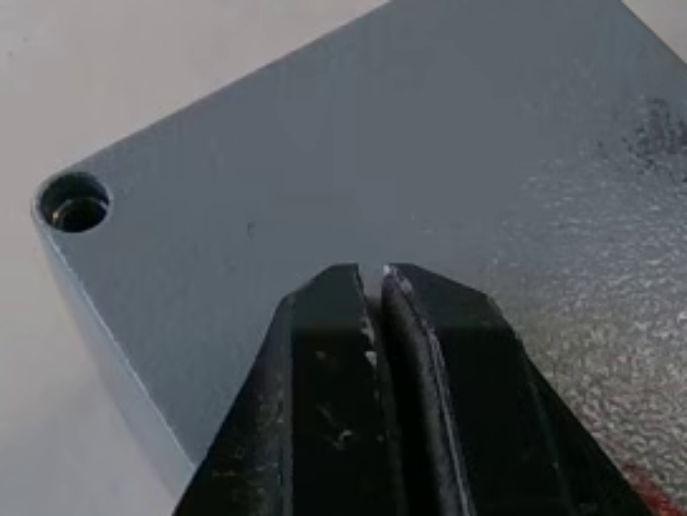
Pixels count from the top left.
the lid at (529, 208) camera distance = 12 cm
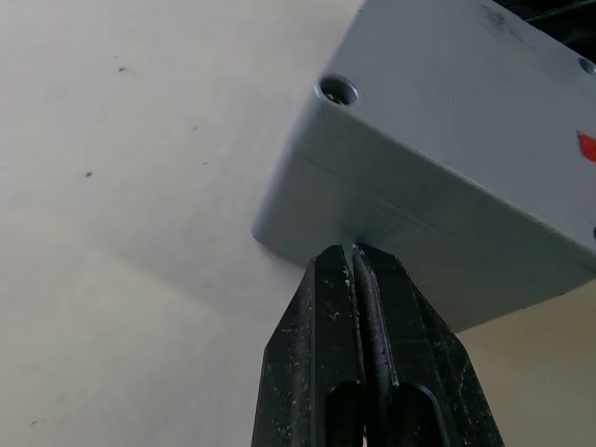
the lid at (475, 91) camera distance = 9 cm
